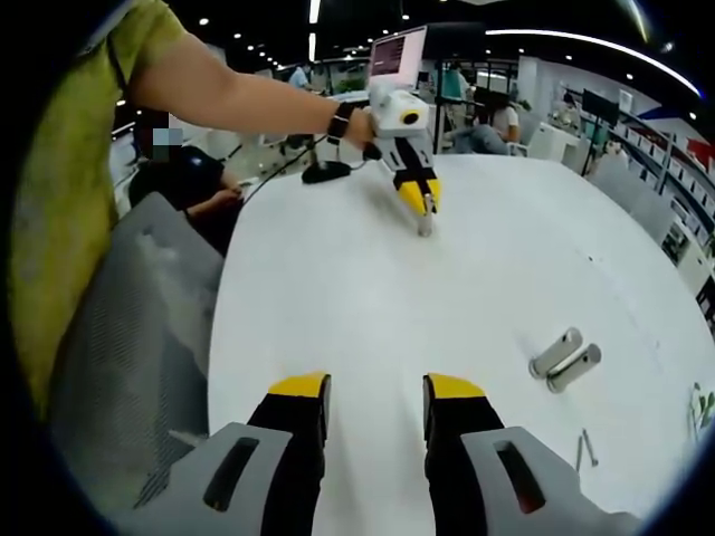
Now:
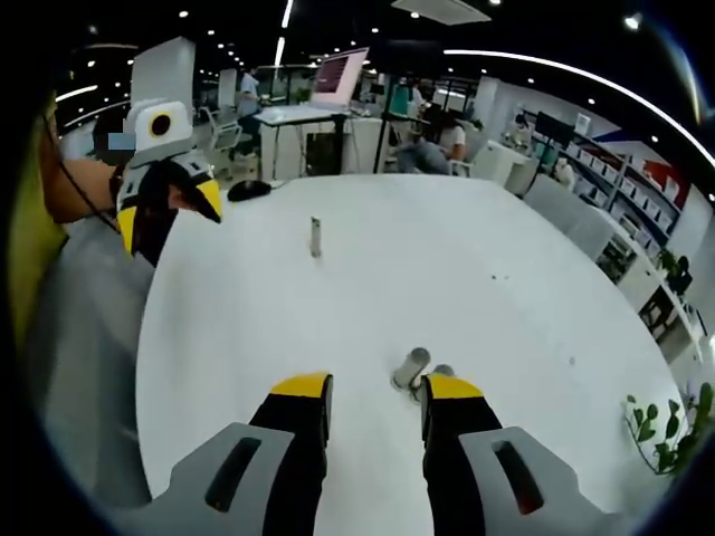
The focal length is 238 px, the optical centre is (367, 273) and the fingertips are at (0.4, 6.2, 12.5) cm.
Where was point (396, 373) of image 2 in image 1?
[537, 360]
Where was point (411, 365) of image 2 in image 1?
[562, 348]
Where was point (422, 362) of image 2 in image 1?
[575, 343]
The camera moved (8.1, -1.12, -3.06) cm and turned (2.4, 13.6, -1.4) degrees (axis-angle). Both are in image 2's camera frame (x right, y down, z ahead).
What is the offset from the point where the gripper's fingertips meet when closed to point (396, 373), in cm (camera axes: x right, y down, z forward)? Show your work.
Match in image 1: (537, 360)
Lens distortion: too large to triangulate
Depth by eye ≈ 23.0 cm
Right of the camera ≈ 3.0 cm
Down from the camera ≈ 10.5 cm
From the fingertips = (right, down, depth) − fingertips = (3.0, 10.5, 23.0) − (0.4, 6.2, 12.5) = (2.6, 4.3, 10.5) cm
If I closed now, would that point be between the fingertips? no
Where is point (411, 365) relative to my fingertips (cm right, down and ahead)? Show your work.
Match in image 1: (562, 348)
Lens distortion: too large to triangulate
Depth by eye ≈ 19.6 cm
Right of the camera ≈ 3.9 cm
Down from the camera ≈ 8.2 cm
From the fingertips = (right, down, depth) − fingertips = (3.9, 8.2, 19.6) − (0.4, 6.2, 12.5) = (3.5, 2.0, 7.1) cm
If I closed now, would that point be between the fingertips? no
